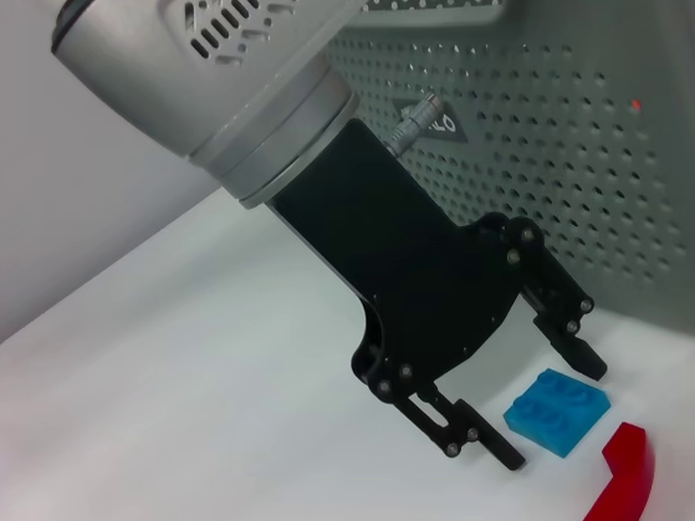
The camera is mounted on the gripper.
* **the point at (589, 412)-to-point at (378, 124) depth gap:** 113 millimetres.
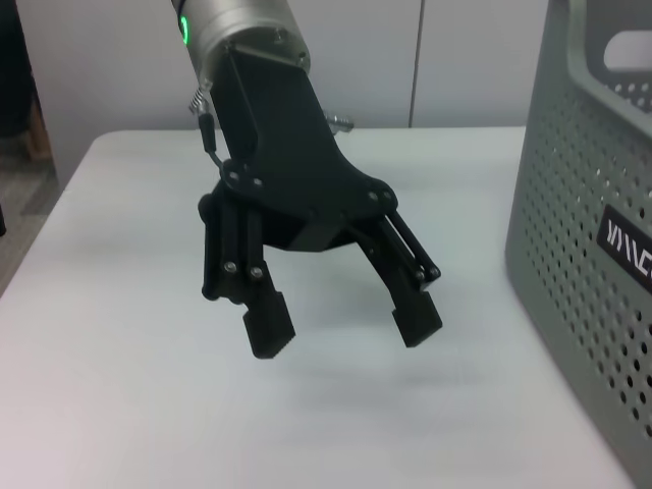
* **the point at (176, 421)-to-point at (366, 304) depth gap:** 83 millimetres.
